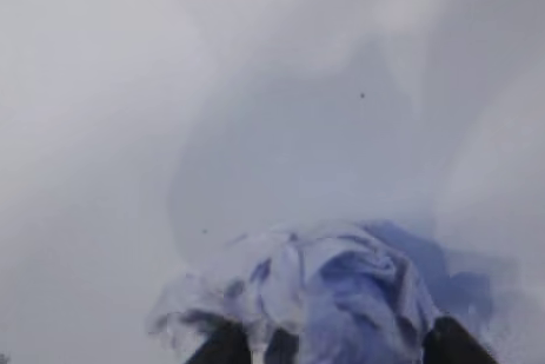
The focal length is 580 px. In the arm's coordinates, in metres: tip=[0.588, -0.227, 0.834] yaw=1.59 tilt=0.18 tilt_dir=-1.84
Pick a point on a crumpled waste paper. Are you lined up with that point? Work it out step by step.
Crumpled waste paper: pixel (349, 297)
Going straight down, the gripper lands at: (334, 337)
Gap right in the picture ≈ 0.004 m
Gap up in the picture ≈ 0.017 m
Picture right, in the arm's axes = (cos(yaw), sin(yaw)) = (cos(1.59), sin(1.59)) = (-0.019, 1.000)
Picture up, in the arm's axes = (-sin(yaw), cos(yaw)) = (-1.000, -0.019)
Move = gap right × picture right + gap up × picture up = 0.004 × (-0.019, 1.000) + 0.017 × (-1.000, -0.019) = (-0.017, 0.004) m
Target = tip + move = (0.588, -0.227) + (-0.017, 0.004) = (0.571, -0.223) m
Distance to move = √((-0.017)² + 0.004²) = 0.017 m
Lined up (within 0.02 m)? 0.017 < 0.02, so yes
